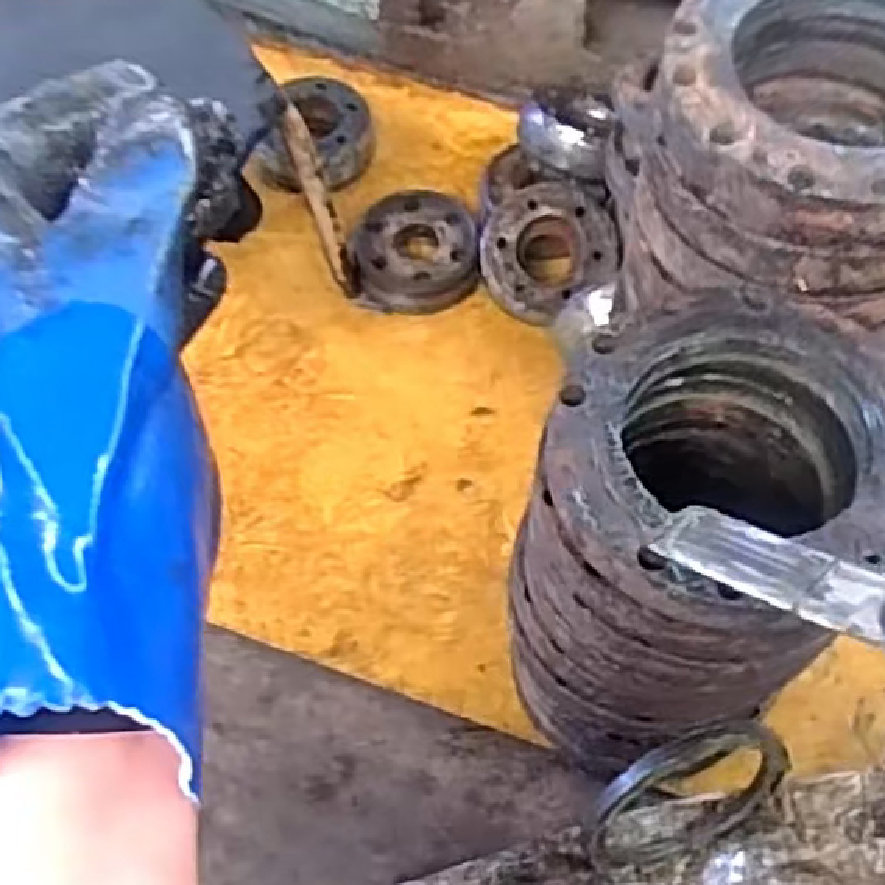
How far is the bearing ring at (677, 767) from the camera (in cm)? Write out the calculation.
Edges: (587, 841), (789, 756)
Actual size ≈ 15.6 cm
Size in pixels = √((789 − 587)² + (841 − 756)²) = 219 px
Focal length ≈ 1030 px
Depth = focal length × actual size ÷ size in pixels = 1030 × 15.6 ÷ 219 = 73.4 cm
